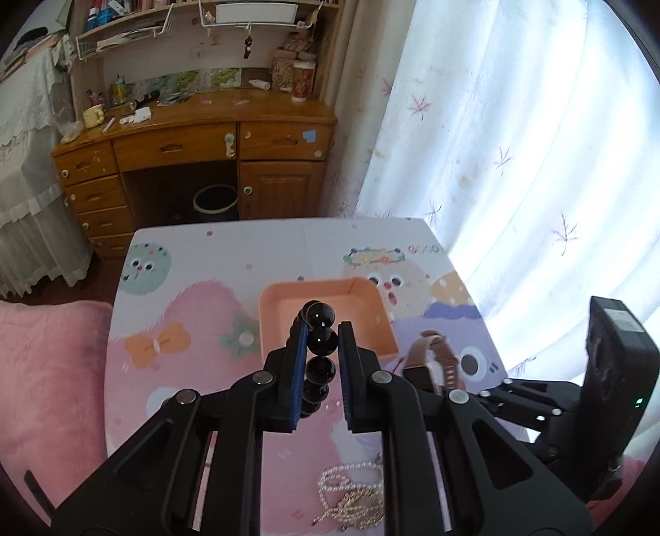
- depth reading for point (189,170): 108.4 cm
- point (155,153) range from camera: 71.1 cm
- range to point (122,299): 32.4 cm
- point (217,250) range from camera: 43.1 cm
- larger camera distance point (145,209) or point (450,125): Point (145,209)
